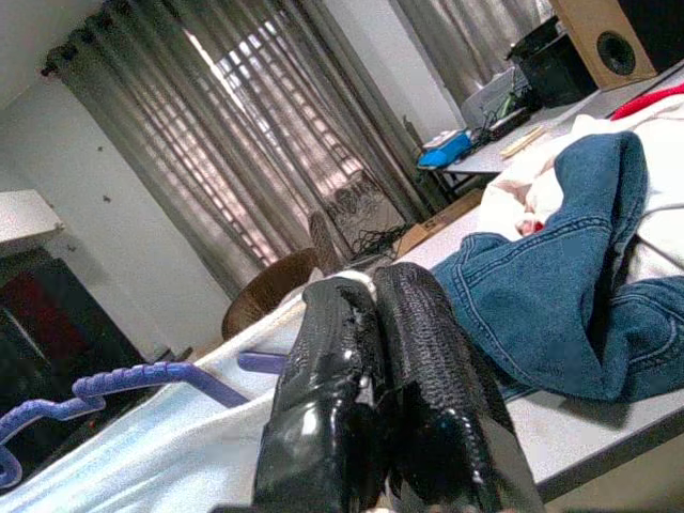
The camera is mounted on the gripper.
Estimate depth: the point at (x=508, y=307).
Approximately 30.6 centimeters.
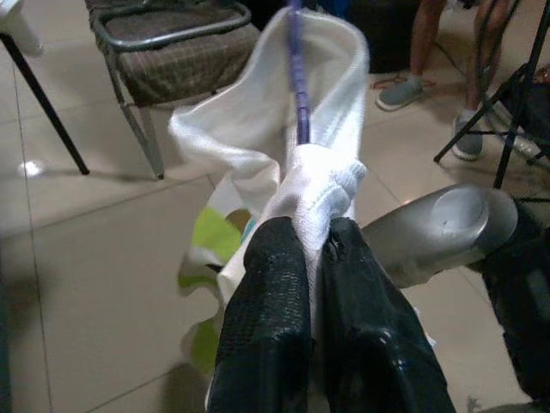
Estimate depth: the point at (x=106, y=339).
Approximately 86.3 centimeters.
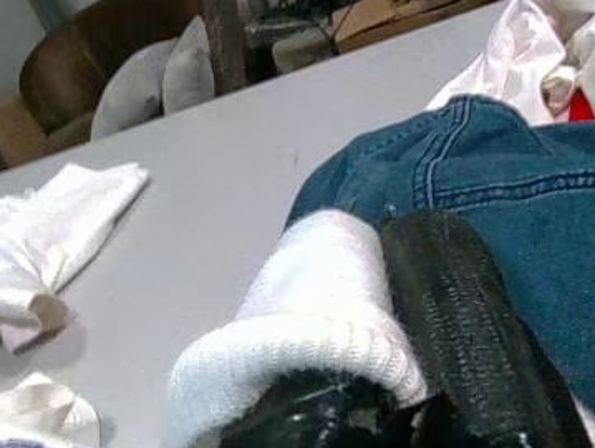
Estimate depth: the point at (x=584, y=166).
Approximately 25.7 centimeters.
